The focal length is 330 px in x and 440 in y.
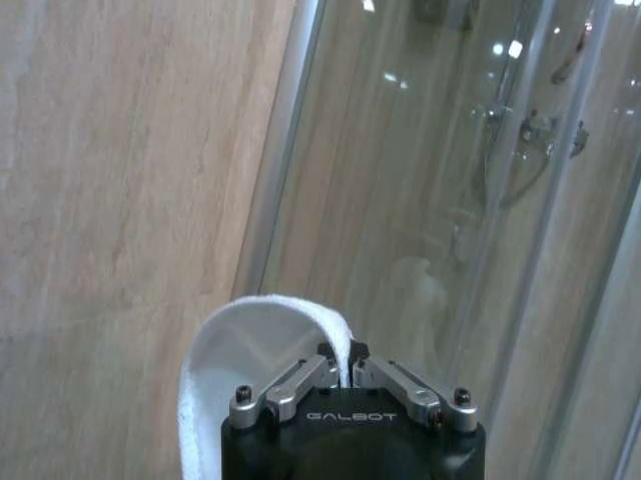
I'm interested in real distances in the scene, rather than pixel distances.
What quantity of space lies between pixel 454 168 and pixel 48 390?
0.53 metres

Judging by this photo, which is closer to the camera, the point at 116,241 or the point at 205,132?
the point at 116,241

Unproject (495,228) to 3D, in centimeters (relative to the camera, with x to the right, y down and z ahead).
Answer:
(24.1, -1.4, 46.0)

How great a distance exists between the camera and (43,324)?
317 millimetres

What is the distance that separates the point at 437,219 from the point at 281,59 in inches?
12.34

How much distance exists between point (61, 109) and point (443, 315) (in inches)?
18.80

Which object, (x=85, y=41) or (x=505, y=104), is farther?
(x=505, y=104)

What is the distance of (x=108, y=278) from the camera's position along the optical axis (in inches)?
14.40

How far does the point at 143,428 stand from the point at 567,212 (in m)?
0.83

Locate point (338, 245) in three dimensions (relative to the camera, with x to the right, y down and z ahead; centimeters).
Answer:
(2.3, 0.5, 53.0)

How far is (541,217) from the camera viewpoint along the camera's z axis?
46.1 centimetres

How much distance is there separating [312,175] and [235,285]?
196 mm

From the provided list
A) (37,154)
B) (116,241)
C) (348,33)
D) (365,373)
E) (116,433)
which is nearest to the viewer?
(365,373)

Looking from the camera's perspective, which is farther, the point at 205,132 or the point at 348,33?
the point at 348,33

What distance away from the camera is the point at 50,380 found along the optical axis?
33.9cm

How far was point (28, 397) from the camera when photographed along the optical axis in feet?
1.06

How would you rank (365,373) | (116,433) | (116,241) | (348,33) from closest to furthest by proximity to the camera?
1. (365,373)
2. (116,241)
3. (116,433)
4. (348,33)

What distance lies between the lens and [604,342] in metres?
0.70

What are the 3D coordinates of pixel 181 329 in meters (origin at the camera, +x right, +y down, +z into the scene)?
(-0.216, 0.100, 0.498)

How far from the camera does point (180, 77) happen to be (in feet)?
1.25

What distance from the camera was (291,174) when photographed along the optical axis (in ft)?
1.83

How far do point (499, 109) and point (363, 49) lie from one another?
0.708 feet

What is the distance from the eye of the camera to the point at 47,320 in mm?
320
